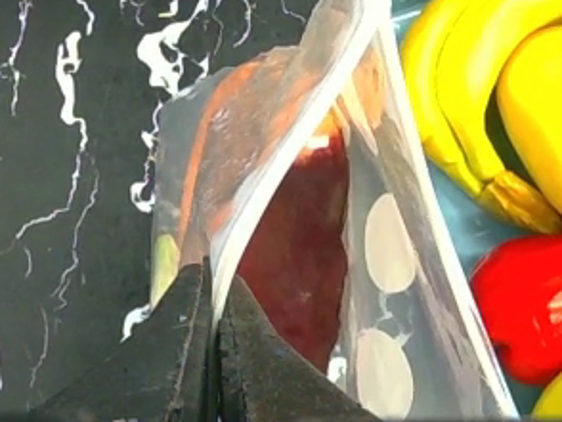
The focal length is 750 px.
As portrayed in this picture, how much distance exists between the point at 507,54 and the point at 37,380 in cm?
28.5

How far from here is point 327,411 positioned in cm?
8.3

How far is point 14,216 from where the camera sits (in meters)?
0.400

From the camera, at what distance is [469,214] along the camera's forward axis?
0.380m

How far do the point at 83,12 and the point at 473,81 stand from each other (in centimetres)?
21.5

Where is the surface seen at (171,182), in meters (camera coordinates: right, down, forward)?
(-0.057, -0.015, 0.387)

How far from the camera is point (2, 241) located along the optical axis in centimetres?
39.9

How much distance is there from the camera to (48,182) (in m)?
0.401

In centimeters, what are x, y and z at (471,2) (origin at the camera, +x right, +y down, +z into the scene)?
(8.5, -9.4, 34.3)

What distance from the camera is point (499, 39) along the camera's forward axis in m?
0.335

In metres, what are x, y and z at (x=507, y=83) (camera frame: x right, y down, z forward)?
(0.101, -0.058, 0.342)

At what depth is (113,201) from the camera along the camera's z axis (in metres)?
0.399

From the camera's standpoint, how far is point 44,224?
15.71 inches

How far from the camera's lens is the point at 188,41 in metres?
0.406
